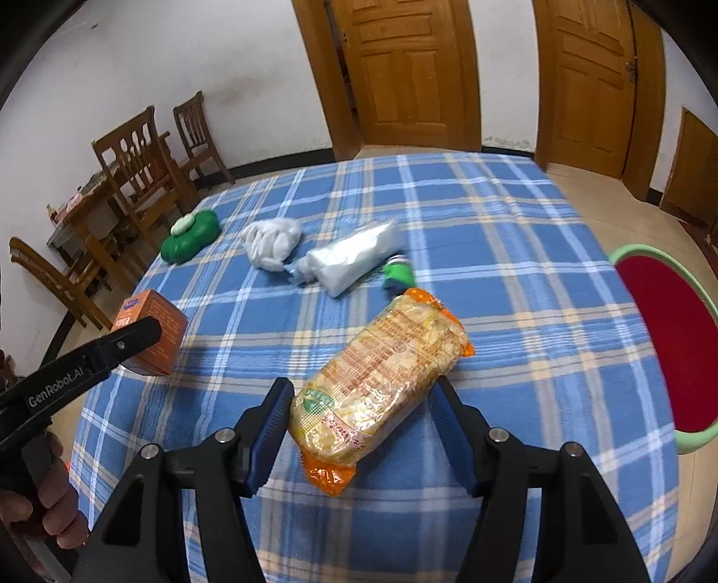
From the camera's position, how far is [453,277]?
0.194m

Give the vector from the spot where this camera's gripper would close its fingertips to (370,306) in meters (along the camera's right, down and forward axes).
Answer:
(0.007, -0.040, 0.064)

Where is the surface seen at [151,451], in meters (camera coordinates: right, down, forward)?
(-0.062, 0.042, 0.056)

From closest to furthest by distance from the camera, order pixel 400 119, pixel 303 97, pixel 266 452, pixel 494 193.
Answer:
pixel 266 452, pixel 494 193, pixel 303 97, pixel 400 119

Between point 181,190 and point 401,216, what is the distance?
62.22 inches

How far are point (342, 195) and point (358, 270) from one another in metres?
0.152

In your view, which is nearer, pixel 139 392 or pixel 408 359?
pixel 408 359

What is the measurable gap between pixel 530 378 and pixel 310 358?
5.45 inches

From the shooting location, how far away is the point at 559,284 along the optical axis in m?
0.169

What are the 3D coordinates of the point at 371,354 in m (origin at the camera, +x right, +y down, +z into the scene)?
(0.005, 0.018, 0.115)

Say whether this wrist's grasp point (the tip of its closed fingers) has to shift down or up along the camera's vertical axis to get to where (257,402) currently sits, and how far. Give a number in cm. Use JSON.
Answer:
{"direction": "down", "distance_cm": 2.3}

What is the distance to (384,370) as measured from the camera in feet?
0.358

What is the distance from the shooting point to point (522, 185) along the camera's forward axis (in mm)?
260

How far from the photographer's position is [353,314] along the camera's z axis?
0.193m

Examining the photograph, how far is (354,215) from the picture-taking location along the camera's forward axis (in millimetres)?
270

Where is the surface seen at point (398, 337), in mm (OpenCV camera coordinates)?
(17, 11, 118)

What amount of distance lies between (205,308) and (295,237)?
11.0cm

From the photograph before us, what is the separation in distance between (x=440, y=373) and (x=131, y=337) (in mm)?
172

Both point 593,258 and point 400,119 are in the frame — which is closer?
point 593,258

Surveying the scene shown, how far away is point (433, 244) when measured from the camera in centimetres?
21.9

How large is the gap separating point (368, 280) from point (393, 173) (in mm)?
189

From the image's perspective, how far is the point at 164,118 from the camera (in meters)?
1.511

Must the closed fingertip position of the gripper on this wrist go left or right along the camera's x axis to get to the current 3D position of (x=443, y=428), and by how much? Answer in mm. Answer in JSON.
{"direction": "right", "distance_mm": 30}

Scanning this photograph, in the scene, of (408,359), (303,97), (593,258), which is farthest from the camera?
(303,97)

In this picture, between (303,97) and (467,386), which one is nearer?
(467,386)

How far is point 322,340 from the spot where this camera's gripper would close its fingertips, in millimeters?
63

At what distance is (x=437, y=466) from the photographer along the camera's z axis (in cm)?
12.1
